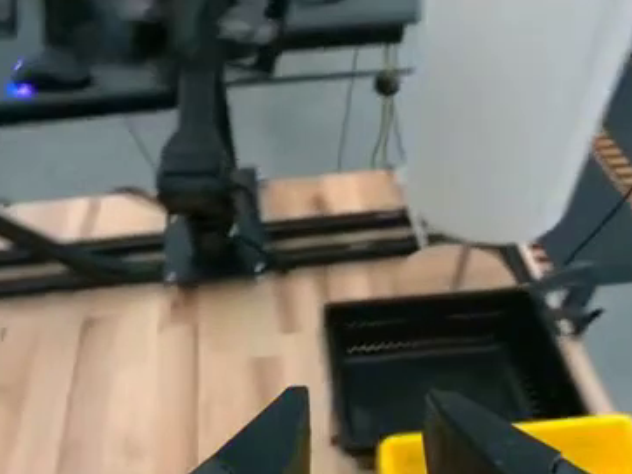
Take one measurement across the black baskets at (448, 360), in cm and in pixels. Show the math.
Physical span: about 23.6 cm
Opposite edges: (332, 383), (553, 340)
Apparent span = sqrt((553 - 332)^2 + (383 - 340)^2) = 225 px
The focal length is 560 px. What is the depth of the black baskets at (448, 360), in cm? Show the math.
Depth = focal length * physical span / apparent span = 560 * 23.6 / 225 = 58.7 cm
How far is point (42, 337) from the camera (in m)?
0.67
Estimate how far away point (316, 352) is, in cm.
64.7
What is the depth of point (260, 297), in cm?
70.4
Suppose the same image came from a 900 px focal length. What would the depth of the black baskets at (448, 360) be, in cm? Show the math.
Depth = focal length * physical span / apparent span = 900 * 23.6 / 225 = 94.4 cm
